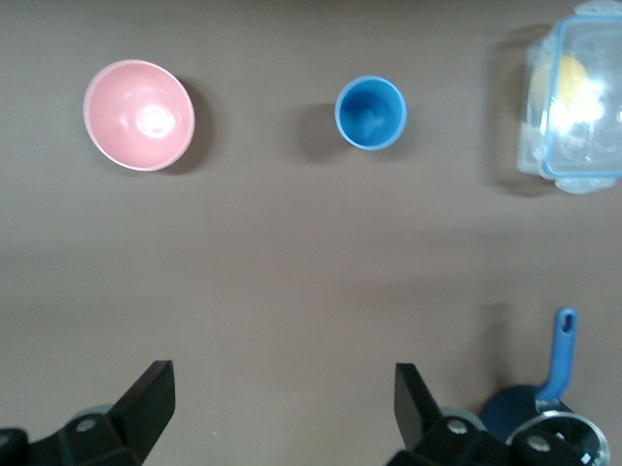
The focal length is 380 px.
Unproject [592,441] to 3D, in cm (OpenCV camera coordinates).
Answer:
(41.9, 31.1, 56.1)

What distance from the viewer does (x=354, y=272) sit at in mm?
587

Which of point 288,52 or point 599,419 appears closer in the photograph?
point 288,52

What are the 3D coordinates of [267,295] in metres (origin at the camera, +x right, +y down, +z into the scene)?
(-0.071, 0.095, 0.586)

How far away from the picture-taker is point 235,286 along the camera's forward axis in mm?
580

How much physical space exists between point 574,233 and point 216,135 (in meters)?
0.578

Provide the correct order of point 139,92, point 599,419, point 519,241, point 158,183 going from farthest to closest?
point 599,419
point 519,241
point 158,183
point 139,92

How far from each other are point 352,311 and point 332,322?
0.036 m

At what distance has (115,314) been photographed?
1.895 ft

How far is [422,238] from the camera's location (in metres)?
0.583

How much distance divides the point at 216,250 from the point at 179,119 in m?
0.194

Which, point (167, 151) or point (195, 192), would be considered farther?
point (195, 192)

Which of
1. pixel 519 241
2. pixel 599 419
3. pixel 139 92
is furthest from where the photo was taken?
pixel 599 419

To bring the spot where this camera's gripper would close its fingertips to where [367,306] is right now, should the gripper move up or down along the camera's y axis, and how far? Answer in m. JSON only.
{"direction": "down", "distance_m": 0.054}

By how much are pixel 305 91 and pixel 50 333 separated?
536mm

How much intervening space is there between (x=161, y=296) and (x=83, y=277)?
4.73 inches

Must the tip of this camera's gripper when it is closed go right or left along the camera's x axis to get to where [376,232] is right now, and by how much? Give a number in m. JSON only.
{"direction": "right", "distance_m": 0.108}

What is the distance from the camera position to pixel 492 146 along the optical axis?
22.22 inches

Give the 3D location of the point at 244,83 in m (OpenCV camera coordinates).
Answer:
(-0.097, -0.213, 0.529)

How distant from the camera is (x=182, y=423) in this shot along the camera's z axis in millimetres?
617

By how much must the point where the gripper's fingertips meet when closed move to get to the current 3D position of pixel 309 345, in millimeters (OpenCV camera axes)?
(5, 118, 440)

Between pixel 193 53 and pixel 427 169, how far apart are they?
373 mm

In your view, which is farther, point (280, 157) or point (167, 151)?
point (280, 157)

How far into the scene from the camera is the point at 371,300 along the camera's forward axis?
1.957 feet

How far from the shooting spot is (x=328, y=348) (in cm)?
60.7

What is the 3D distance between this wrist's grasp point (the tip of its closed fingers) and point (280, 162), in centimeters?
42.3

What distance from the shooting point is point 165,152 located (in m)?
0.514
